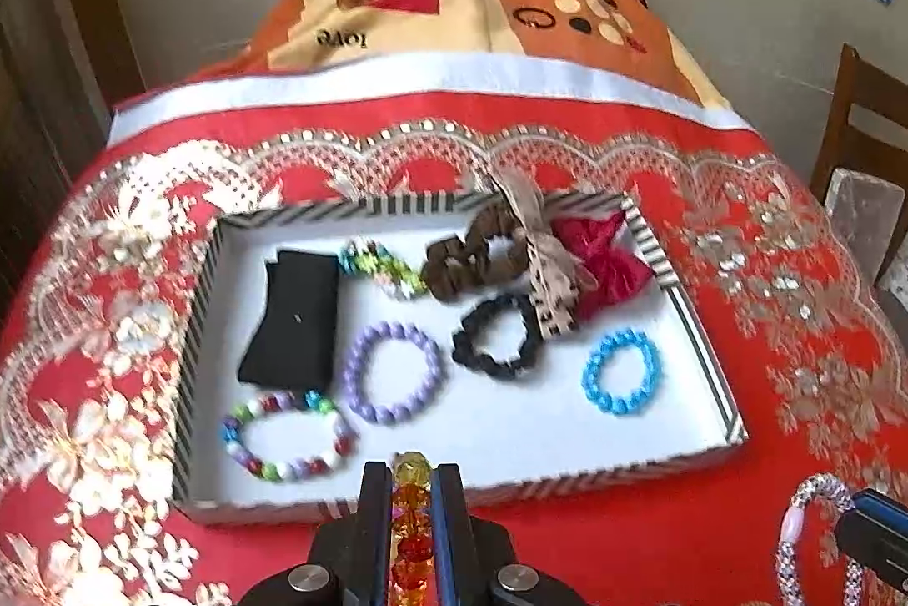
If every pixel's x were replaced by width minus x, which side would the red bow land on, left or right?
(A) left (B) right
(A) left
In a frame centered on the black pouch with image x pointing right, is the x coordinate of the red bow negative or positive?
(A) negative (B) positive
(B) positive
Once the image is turned upside down by a half-turn rotation, is the black scrunchie at <498, 337> on the right or left of the black pouch?
(A) left (B) right
(A) left
